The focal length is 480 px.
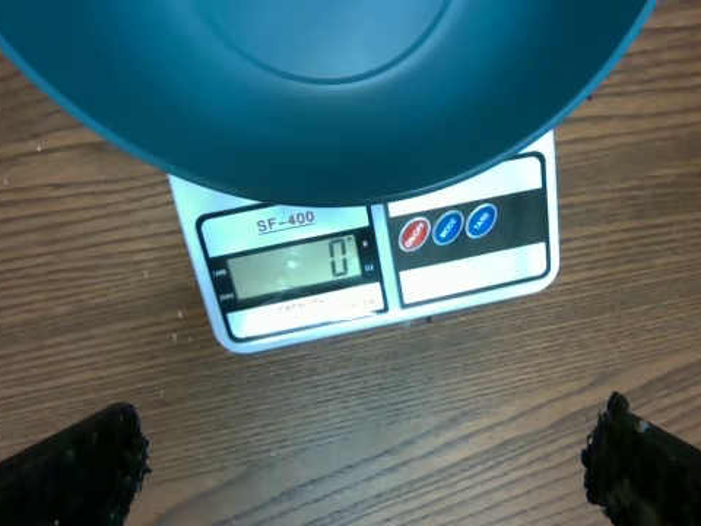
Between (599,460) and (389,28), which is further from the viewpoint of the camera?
(389,28)

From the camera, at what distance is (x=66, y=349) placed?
0.22 m

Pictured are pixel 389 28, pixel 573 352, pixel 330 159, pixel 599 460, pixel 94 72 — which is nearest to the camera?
pixel 599 460

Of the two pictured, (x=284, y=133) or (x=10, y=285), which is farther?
(x=10, y=285)

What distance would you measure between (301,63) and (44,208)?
0.12m

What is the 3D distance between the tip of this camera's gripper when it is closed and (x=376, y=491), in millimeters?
163

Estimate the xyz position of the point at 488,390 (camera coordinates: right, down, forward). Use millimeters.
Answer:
(68, 63, 230)

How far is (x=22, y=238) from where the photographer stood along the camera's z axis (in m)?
0.21

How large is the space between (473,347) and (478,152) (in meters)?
0.13

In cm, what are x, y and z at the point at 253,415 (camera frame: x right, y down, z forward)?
(-4.5, 7.2, 22.6)

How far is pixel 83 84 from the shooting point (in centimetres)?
11.0

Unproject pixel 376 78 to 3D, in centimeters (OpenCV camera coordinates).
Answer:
(1.0, -6.8, 17.5)

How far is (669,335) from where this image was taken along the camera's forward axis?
23.0cm

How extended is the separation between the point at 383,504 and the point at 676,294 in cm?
18.1

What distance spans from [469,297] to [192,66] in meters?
0.14

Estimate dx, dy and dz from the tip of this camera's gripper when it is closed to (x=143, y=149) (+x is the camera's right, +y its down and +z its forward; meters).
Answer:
(-0.049, -0.058, 0.009)

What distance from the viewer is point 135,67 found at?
0.14m

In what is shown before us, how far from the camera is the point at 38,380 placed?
0.22 meters

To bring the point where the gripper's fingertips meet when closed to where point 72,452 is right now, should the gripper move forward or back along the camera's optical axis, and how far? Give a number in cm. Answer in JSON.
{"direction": "back", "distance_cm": 1.8}

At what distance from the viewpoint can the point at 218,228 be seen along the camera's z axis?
0.19 meters

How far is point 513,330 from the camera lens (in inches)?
8.86

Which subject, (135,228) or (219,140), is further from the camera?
(135,228)

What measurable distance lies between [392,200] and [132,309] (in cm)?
15.3

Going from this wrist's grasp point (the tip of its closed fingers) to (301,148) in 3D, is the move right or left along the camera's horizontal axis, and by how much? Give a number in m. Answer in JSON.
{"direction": "left", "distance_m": 0.020}

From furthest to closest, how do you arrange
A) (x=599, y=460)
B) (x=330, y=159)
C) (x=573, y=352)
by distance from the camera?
(x=573, y=352) → (x=330, y=159) → (x=599, y=460)

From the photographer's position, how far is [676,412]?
0.779 feet

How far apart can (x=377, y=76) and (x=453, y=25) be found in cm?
3.2
